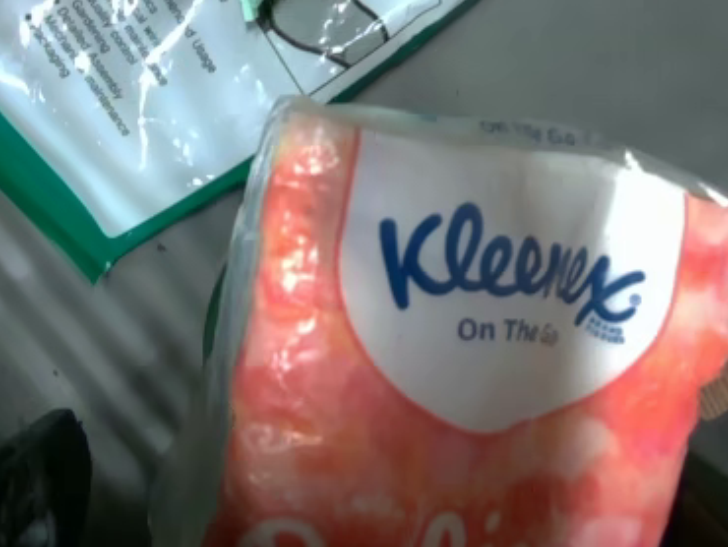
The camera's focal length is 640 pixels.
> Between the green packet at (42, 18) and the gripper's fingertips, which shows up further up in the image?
The green packet at (42, 18).
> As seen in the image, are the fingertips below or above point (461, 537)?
Above.
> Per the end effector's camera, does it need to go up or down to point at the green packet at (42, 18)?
Up.
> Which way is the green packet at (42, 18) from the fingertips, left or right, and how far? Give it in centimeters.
Left: 6.6 cm.
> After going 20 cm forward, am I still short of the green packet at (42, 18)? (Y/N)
N.
